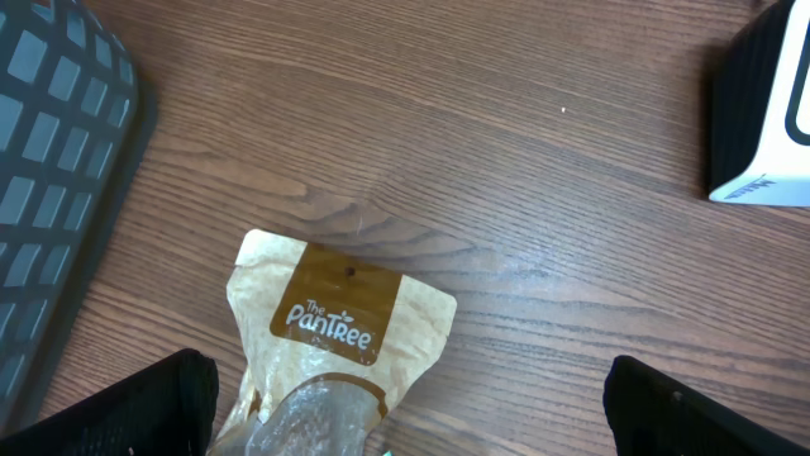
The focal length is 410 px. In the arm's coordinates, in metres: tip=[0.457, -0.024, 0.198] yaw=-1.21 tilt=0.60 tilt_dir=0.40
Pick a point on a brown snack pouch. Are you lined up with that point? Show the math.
Brown snack pouch: pixel (344, 323)
Going straight down, the gripper lands at: (411, 320)
Offset right in the image: about -0.041 m
Offset up in the image: about -0.001 m
Image right, in the arm's axes = (cos(yaw), sin(yaw)) = (cos(-1.21), sin(-1.21)) = (0.353, -0.936)
Image up, in the arm's axes = (-sin(yaw), cos(yaw)) = (0.936, 0.353)
Move = offset right * image right + offset up * image up = -0.041 * (0.353, -0.936) + (-0.001) * (0.936, 0.353) = (-0.015, 0.038) m
Goal = tip + move = (0.457, -0.024) + (-0.015, 0.038) = (0.442, 0.014) m
Length of the move = sqrt((-0.015)^2 + 0.038^2) = 0.041 m
Lined up (within 0.02 m)? 0.041 >= 0.02, so no
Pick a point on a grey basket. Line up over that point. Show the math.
Grey basket: pixel (68, 77)
Going straight down, the gripper lands at: (411, 320)
Offset right in the image: about -0.189 m
Offset up in the image: about 0.133 m
Image right, in the arm's axes = (cos(yaw), sin(yaw)) = (cos(-1.21), sin(-1.21)) = (0.353, -0.936)
Image up, in the arm's axes = (-sin(yaw), cos(yaw)) = (0.936, 0.353)
Move = offset right * image right + offset up * image up = -0.189 * (0.353, -0.936) + 0.133 * (0.936, 0.353) = (0.058, 0.224) m
Goal = tip + move = (0.457, -0.024) + (0.058, 0.224) = (0.515, 0.200) m
Length of the move = sqrt(0.058^2 + 0.224^2) = 0.231 m
Lined up before the move (within 0.02 m)? 0.231 >= 0.02, so no
